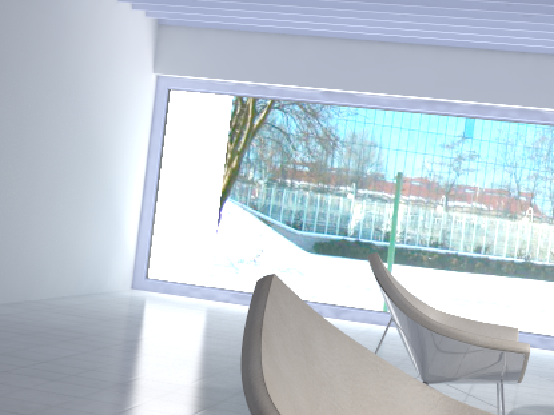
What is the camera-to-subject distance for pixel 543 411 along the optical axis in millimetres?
6439

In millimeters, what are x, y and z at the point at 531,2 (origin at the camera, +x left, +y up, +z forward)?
(-1678, 1358, 8043)

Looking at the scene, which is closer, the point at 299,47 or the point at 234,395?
the point at 234,395

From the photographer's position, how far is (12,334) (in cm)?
673

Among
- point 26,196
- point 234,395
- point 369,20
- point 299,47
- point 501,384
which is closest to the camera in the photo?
point 501,384

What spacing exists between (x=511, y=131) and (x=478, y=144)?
0.34m

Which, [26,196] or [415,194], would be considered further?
[415,194]

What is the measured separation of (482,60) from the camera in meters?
10.2

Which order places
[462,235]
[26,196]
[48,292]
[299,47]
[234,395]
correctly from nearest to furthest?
1. [234,395]
2. [26,196]
3. [48,292]
4. [299,47]
5. [462,235]

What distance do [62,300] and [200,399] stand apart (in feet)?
12.7

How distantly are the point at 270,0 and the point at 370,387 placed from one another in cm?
673

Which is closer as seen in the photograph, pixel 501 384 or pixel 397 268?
pixel 501 384

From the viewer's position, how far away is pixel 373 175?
1218 centimetres

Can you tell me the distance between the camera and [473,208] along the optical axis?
11953 mm

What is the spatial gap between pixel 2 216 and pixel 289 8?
9.58ft

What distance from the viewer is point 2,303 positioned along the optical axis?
8269mm

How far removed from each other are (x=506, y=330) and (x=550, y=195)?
6.19 metres

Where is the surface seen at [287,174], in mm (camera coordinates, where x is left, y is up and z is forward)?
(-105, 345, 12370)

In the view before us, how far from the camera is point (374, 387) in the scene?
2.74 metres

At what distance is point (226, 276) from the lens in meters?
12.5

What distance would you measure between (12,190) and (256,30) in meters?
3.25

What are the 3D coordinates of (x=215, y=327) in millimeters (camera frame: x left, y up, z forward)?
(444, -867, 8514)

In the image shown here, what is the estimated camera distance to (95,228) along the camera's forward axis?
32.5 ft
